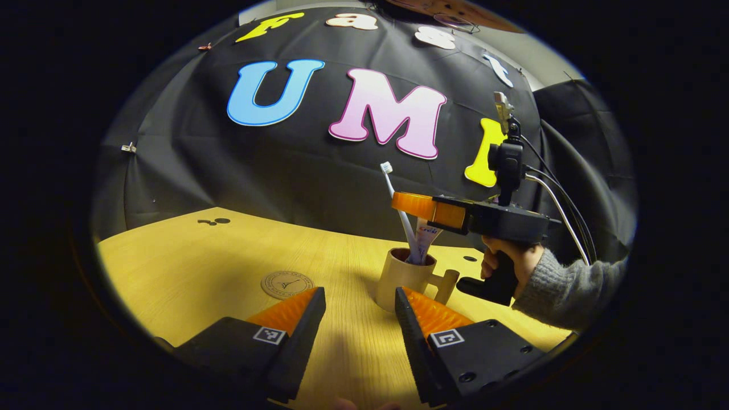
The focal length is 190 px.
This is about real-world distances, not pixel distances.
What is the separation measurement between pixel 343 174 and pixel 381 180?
12.3 cm

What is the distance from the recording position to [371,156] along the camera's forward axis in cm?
53.9

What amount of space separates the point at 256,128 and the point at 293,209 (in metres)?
0.338

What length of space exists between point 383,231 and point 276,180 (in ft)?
1.375

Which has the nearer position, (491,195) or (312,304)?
(312,304)

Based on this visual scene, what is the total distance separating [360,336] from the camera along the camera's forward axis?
184 mm

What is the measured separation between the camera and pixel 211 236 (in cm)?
33.5

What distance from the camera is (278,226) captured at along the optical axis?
1.832 feet

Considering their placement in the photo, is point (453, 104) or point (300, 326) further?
point (453, 104)

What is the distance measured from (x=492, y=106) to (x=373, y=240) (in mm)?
819

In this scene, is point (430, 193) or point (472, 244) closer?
point (430, 193)

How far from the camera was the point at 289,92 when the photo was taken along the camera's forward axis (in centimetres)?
42.0

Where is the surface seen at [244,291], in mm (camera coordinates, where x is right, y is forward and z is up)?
(-188, 214, -145)

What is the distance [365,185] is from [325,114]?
0.288m

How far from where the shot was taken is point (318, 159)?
0.527 meters

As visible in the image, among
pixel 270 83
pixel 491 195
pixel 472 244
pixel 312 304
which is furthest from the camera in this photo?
pixel 472 244

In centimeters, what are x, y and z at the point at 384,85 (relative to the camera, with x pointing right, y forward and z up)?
(6.4, 45.8, 45.9)

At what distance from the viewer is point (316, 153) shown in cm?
51.8

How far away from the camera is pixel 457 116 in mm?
518

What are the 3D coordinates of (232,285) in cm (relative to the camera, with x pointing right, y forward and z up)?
(-21.2, 21.3, -13.9)

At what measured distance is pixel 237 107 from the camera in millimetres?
395

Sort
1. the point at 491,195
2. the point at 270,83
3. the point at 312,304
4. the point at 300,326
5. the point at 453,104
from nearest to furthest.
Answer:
1. the point at 300,326
2. the point at 312,304
3. the point at 270,83
4. the point at 453,104
5. the point at 491,195

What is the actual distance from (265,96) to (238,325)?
0.640 meters
